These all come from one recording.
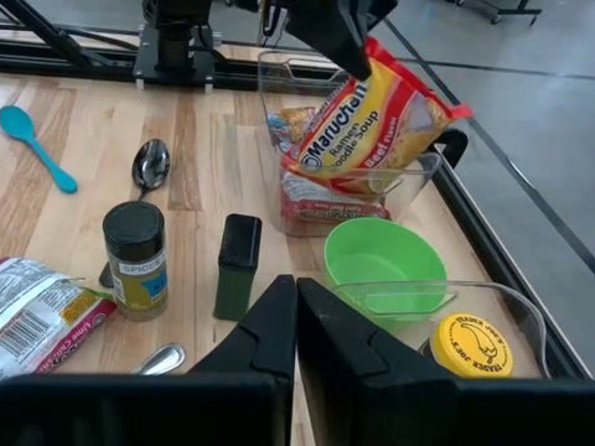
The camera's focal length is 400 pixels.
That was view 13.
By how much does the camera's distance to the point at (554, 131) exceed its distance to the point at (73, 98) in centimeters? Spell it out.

two hundred thirty-five centimetres

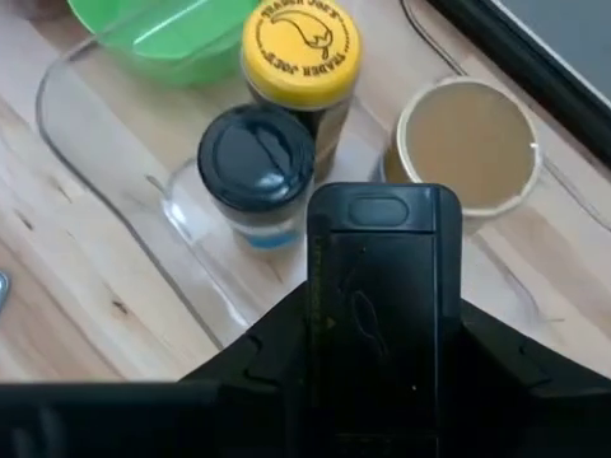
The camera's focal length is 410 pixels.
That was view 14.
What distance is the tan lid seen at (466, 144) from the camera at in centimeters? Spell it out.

sixteen centimetres

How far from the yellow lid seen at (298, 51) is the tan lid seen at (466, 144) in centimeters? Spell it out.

eight centimetres

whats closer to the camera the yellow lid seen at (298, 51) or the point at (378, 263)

the point at (378, 263)

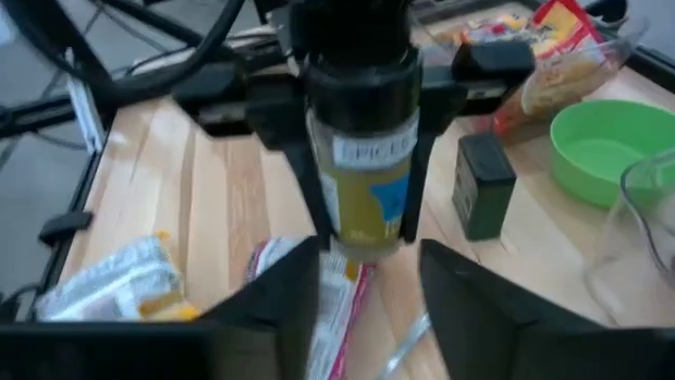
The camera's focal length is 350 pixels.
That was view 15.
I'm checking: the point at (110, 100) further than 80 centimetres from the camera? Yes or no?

no

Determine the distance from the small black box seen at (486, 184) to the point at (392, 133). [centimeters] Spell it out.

sixteen centimetres

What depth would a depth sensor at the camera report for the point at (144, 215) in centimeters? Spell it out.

forty-two centimetres

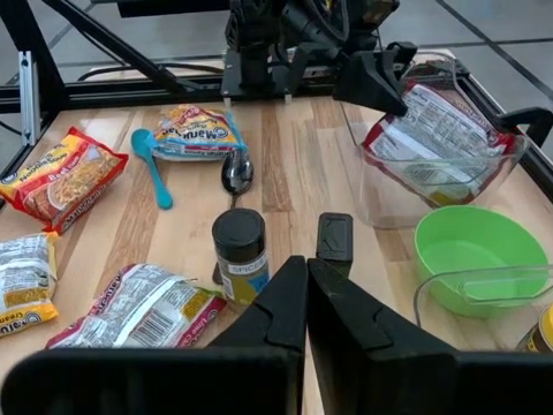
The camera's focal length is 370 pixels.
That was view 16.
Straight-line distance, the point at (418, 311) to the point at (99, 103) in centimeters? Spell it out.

sixty-three centimetres

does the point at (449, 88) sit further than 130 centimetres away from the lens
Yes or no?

no

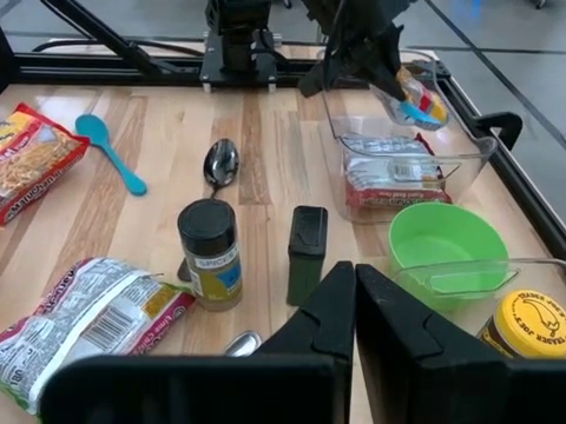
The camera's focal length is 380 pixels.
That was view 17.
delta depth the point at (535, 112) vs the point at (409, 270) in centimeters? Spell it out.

two hundred four centimetres

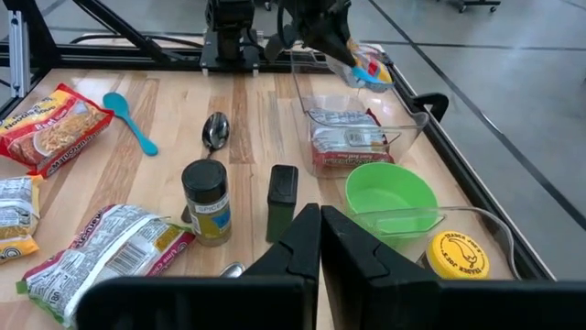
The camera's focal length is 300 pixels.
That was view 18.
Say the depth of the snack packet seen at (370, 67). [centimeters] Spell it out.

forty-three centimetres

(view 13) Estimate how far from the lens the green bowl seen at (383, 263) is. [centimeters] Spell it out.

forty-five centimetres

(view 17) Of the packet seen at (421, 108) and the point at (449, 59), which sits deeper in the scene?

the point at (449, 59)

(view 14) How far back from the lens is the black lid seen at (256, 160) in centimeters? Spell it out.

sixteen centimetres

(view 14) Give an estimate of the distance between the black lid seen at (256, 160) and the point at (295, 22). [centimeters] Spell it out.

six centimetres

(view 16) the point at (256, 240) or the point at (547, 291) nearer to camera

the point at (256, 240)

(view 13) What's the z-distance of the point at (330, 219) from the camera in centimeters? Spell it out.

forty-five centimetres

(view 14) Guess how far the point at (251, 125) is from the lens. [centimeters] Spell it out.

sixteen centimetres

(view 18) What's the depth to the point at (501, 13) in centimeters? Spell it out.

four hundred thirty-two centimetres

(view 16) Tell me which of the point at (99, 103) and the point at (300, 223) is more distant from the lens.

the point at (99, 103)

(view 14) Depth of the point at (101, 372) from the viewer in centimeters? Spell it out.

twenty-four centimetres

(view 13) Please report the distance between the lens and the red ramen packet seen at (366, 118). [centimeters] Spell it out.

thirty-six centimetres

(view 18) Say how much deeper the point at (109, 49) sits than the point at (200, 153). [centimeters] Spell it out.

seventeen centimetres

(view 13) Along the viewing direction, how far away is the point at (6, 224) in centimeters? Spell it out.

thirty-eight centimetres

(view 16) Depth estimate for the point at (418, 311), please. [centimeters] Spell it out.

thirty-six centimetres

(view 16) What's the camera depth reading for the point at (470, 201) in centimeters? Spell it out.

forty-one centimetres

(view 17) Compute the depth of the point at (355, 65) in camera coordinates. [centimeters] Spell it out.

forty-two centimetres

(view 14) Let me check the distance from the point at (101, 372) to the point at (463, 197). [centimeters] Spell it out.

twenty-two centimetres

